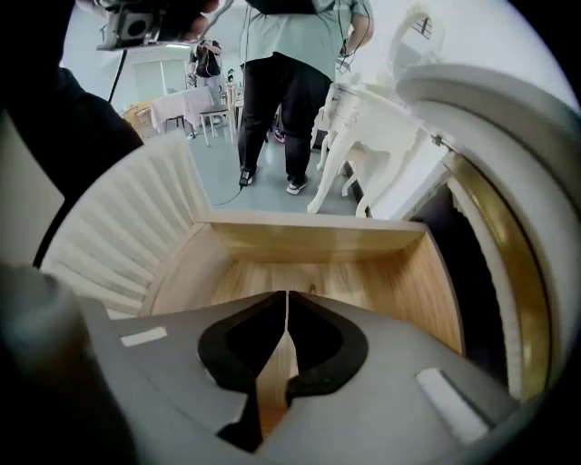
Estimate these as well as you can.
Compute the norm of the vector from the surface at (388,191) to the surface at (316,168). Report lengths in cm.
about 81.1 cm

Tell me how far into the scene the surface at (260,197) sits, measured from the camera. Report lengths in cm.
about 103.9 cm

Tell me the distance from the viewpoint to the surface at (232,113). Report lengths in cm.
about 122.1 cm

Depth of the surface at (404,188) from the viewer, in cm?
about 61.6 cm

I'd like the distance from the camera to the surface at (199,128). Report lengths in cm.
about 190.7 cm

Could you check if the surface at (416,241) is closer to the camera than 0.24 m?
yes

